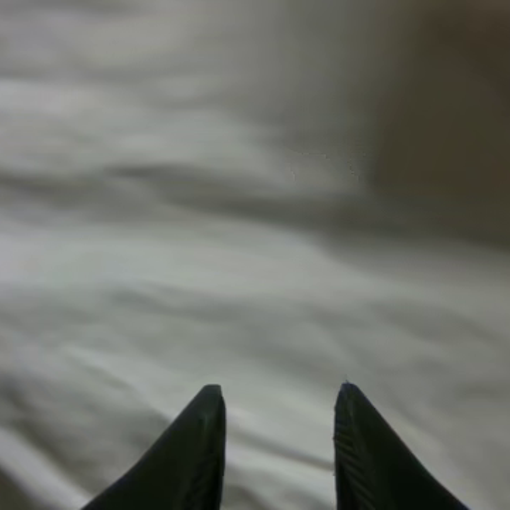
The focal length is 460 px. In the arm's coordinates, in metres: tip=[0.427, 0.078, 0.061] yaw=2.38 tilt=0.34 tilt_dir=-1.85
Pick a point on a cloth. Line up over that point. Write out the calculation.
Cloth: at (257, 213)
Going straight down, the gripper lands at: (314, 324)
Gap right in the image: about -0.022 m
Gap up in the image: about 0.040 m
Image right, in the arm's axes = (cos(yaw), sin(yaw)) = (cos(2.38), sin(2.38)) = (-0.724, 0.690)
Image up, in the arm's axes = (-sin(yaw), cos(yaw)) = (-0.690, -0.724)
Move = gap right * image right + gap up * image up = -0.022 * (-0.724, 0.690) + 0.040 * (-0.690, -0.724) = (-0.012, -0.044) m
Goal = tip + move = (0.427, 0.078) + (-0.012, -0.044) = (0.415, 0.034) m
Distance to move = sqrt((-0.012)^2 + (-0.044)^2) = 0.046 m
Lined up already (within 0.02 m)? 0.046 >= 0.02, so no
